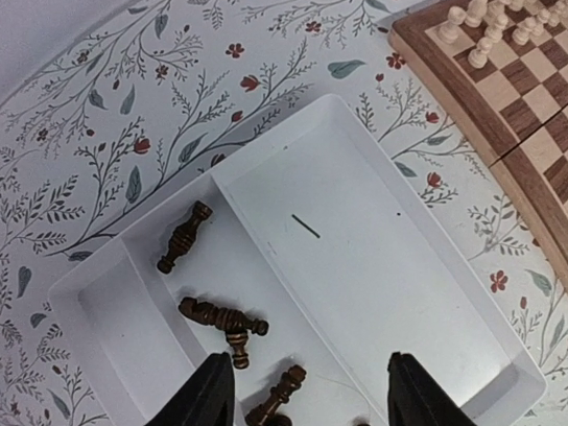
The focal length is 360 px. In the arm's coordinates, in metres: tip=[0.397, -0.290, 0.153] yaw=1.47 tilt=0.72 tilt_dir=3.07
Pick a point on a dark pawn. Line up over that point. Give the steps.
Dark pawn: pixel (184, 236)
Where the gripper would land: (316, 324)
Gap right in the picture ≈ -0.092 m
Gap up in the picture ≈ 0.059 m
Picture right, in the arm's axes = (cos(yaw), sin(yaw)) = (cos(1.47), sin(1.47)) = (0.101, 0.995)
Picture up, in the arm's axes = (-sin(yaw), cos(yaw)) = (-0.995, 0.101)
Move = gap right · picture right + gap up · picture up = -0.092 · (0.101, 0.995) + 0.059 · (-0.995, 0.101) = (-0.068, -0.086) m
Target = tip + move = (0.397, -0.290) + (-0.068, -0.086) = (0.329, -0.376) m
Distance to move = √((-0.068)² + (-0.086)²) = 0.110 m
Lined up to begin with (within 0.02 m)? 0.110 ≥ 0.02, so no
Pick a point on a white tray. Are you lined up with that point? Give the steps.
White tray: pixel (374, 288)
Where the gripper would land: (316, 324)
Gap right in the picture ≈ 0.041 m
Gap up in the picture ≈ 0.024 m
Picture right, in the arm's axes = (cos(yaw), sin(yaw)) = (cos(1.47), sin(1.47)) = (0.101, 0.995)
Picture up, in the arm's axes = (-sin(yaw), cos(yaw)) = (-0.995, 0.101)
Move = gap right · picture right + gap up · picture up = 0.041 · (0.101, 0.995) + 0.024 · (-0.995, 0.101) = (-0.020, 0.043) m
Target = tip + move = (0.397, -0.290) + (-0.020, 0.043) = (0.377, -0.247) m
Distance to move = √((-0.020)² + 0.043²) = 0.047 m
Lined up (within 0.02 m)? 0.047 ≥ 0.02, so no
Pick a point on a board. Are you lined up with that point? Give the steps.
Board: pixel (562, 93)
Where the gripper would land: (316, 324)
Gap right in the picture ≈ 0.219 m
Gap up in the picture ≈ 0.175 m
Picture right, in the arm's axes = (cos(yaw), sin(yaw)) = (cos(1.47), sin(1.47)) = (0.101, 0.995)
Picture up, in the arm's axes = (-sin(yaw), cos(yaw)) = (-0.995, 0.101)
Move = gap right · picture right + gap up · picture up = 0.219 · (0.101, 0.995) + 0.175 · (-0.995, 0.101) = (-0.152, 0.236) m
Target = tip + move = (0.397, -0.290) + (-0.152, 0.236) = (0.245, -0.054) m
Distance to move = √((-0.152)² + 0.236²) = 0.281 m
Lined up (within 0.02 m)? 0.281 ≥ 0.02, so no
